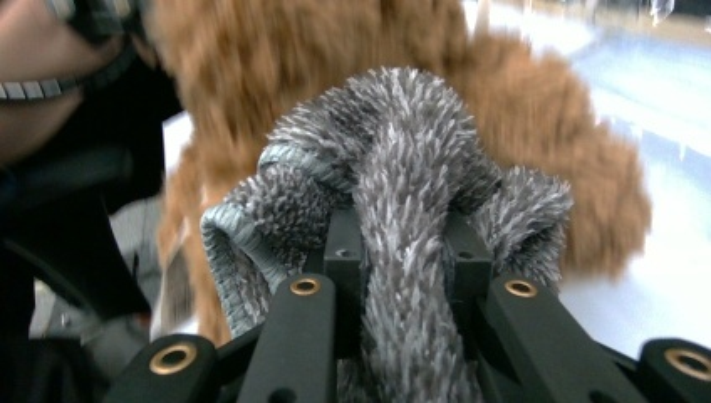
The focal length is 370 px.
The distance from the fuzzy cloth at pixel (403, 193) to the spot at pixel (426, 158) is twelve millimetres.
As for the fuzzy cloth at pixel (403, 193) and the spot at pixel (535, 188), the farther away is the spot at pixel (535, 188).
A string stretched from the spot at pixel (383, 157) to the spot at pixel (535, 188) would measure forty-nine millimetres.
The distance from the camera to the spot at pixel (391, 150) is ninety-two millimetres.
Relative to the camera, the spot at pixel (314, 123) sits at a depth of one hundred three millimetres.
